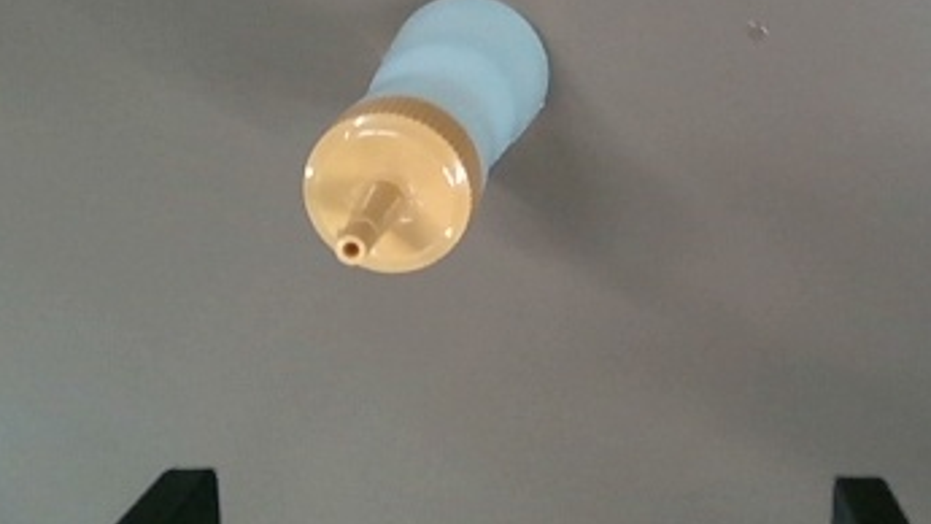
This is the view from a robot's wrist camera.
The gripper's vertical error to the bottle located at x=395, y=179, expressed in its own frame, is 0.023 m up.
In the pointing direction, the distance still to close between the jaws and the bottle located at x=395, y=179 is 0.159 m.
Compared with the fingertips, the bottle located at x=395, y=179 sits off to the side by 0.051 m left.
